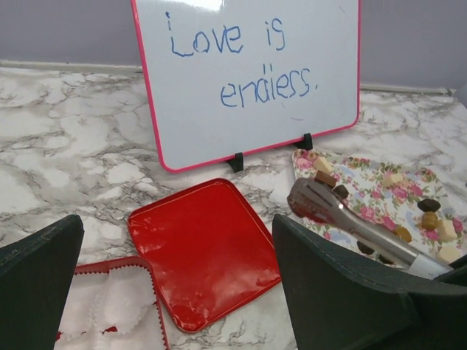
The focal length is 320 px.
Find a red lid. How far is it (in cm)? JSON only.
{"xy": [201, 236], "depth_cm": 46.4}
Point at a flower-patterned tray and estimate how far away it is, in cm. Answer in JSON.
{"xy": [383, 204], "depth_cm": 55.9}
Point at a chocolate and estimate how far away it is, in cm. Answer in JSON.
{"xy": [429, 204], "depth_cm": 56.1}
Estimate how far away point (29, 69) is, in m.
0.616
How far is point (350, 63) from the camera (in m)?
0.591
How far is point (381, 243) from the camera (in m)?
0.319
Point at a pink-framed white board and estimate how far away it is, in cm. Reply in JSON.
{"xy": [250, 62], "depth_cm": 51.1}
